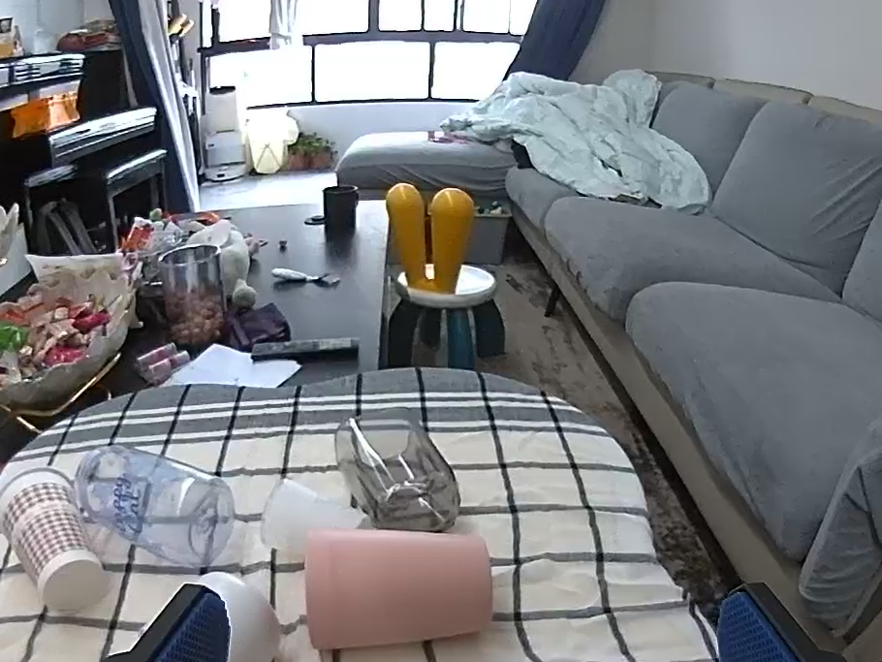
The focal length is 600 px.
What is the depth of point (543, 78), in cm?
254.2
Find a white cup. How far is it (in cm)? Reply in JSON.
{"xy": [294, 512], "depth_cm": 38.3}
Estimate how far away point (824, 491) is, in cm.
63.5
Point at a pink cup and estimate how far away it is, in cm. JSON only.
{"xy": [374, 585], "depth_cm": 31.5}
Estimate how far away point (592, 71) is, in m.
2.956
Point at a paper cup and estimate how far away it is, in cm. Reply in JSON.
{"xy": [35, 507], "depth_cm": 33.2}
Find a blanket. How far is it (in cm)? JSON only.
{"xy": [595, 140], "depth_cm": 205.2}
